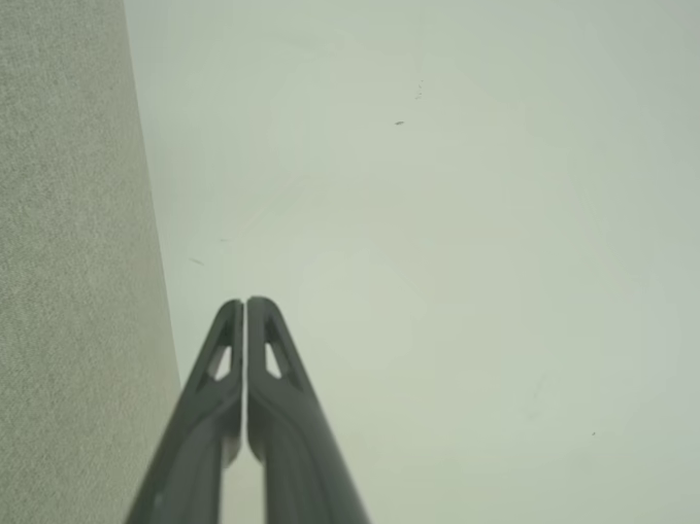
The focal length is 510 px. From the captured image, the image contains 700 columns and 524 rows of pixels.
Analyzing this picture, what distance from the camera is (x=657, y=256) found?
22.95 inches

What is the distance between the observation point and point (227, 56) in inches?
18.06

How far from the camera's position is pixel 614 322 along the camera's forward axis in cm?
60.7

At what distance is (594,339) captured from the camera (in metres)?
0.617

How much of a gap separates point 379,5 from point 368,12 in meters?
0.011

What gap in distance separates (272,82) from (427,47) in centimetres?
13.9

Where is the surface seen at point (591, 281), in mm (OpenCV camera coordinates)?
(250, 23, 592)

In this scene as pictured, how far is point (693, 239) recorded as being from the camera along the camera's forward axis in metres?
0.578

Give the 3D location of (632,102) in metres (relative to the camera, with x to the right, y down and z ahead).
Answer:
(0.250, -0.143, 0.520)

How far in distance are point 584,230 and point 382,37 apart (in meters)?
0.285

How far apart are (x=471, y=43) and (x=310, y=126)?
6.08 inches

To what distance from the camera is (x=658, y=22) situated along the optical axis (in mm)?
498

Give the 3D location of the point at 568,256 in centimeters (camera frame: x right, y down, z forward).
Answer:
(22.5, -0.4, 58.8)

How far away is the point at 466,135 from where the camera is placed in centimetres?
51.1

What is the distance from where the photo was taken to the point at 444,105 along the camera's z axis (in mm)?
497

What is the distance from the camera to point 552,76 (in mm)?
500
